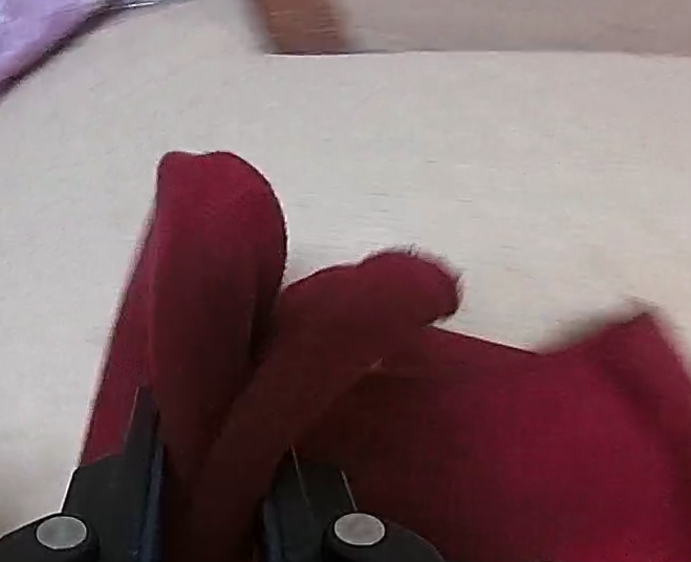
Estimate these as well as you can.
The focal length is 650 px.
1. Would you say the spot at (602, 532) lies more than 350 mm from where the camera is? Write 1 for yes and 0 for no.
0
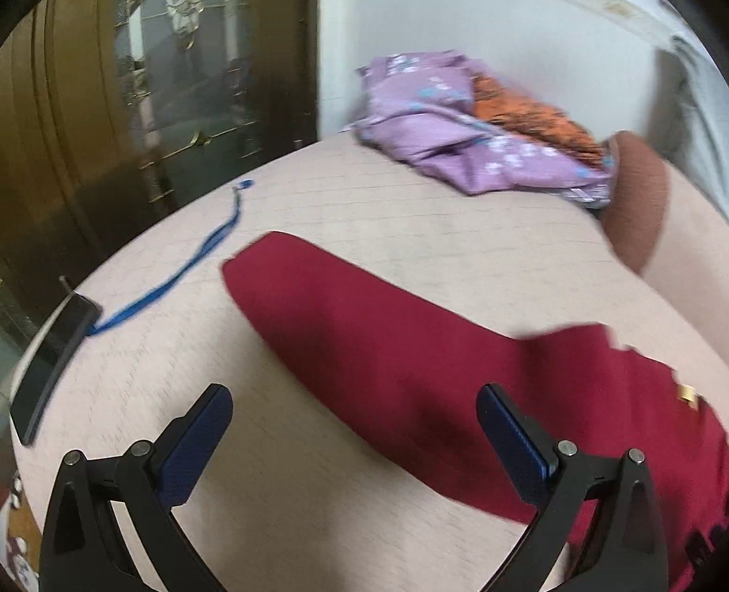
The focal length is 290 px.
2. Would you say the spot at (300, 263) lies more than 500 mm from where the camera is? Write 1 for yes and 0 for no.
0
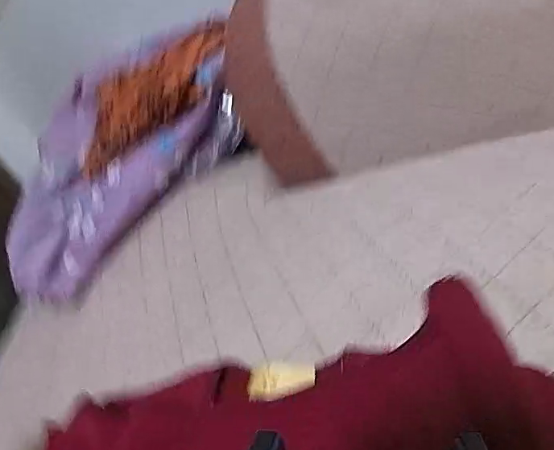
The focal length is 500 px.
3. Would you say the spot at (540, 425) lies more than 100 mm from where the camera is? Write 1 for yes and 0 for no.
1
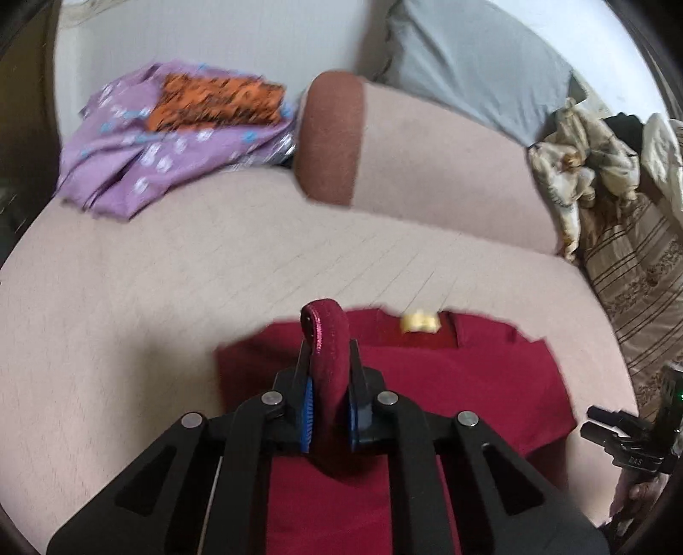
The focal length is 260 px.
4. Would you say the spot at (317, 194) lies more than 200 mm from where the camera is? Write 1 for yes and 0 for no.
1
